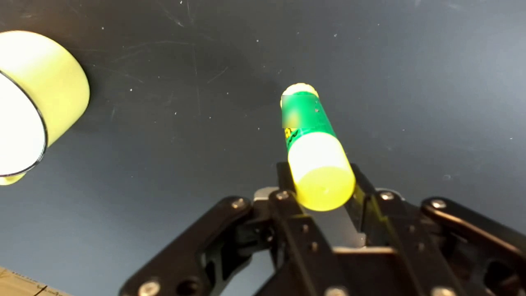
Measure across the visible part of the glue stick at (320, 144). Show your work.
True size ≈ 2.9 cm
Endpoints: (287, 153), (339, 140)
Apparent size = √((339 - 287)² + (153 - 140)²) = 54 px
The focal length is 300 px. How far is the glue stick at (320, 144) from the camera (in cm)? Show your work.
Depth = focal length × true size / apparent size = 300 × 2.9 / 54 = 16.1 cm
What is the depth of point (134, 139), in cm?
31.6
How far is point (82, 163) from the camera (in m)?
0.329
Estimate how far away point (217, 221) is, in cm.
10.8
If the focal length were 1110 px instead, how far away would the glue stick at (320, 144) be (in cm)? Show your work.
Depth = focal length × true size / apparent size = 1110 × 2.9 / 54 = 59.6 cm
